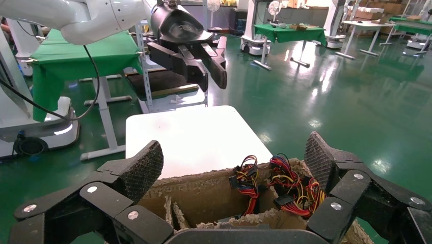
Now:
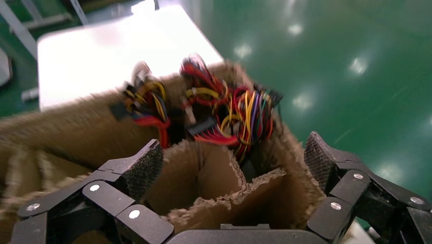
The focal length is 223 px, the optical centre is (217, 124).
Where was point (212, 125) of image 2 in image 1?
[290, 201]
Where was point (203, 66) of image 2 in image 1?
[287, 161]
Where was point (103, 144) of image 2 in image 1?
[204, 204]
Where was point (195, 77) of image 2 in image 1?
[280, 167]
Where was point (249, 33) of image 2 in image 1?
[278, 126]
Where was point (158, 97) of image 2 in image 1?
[254, 177]
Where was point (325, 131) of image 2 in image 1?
hidden
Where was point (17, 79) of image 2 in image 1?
[79, 141]
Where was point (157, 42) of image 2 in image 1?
[216, 130]
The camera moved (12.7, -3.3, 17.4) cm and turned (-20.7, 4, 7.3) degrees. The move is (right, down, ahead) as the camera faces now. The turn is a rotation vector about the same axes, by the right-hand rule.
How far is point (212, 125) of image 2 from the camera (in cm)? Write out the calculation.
Match in image 1: (290, 201)
Lens distortion: small
Corrected for the turn = (290, 201) rotated by (20.7, -4, -7.3) degrees = (274, 109)
Disparity in x = 274 - 212 = 62 px
Pixels from centre = 274 - 217 = 57 px
Depth = (focal length * move right - pixels from centre * move ahead) / disparity = (223 * 12.7 - 57 * 17.4) / 62 = (2832.1 - 991.8) / 62 = 1840.3 / 62 = 29.7 cm
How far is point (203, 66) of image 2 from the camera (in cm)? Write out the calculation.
Match in image 1: (287, 161)
Lens distortion: small
Corrected for the turn = (287, 161) rotated by (20.7, -4, -7.3) degrees = (270, 72)
Disparity in x = 270 - 203 = 67 px
Pixels from centre = 270 - 217 = 53 px
Depth = (focal length * move right - pixels from centre * move ahead) / disparity = (223 * 12.7 - 53 * 17.4) / 67 = (2832.1 - 922.2) / 67 = 1909.9 / 67 = 28.5 cm
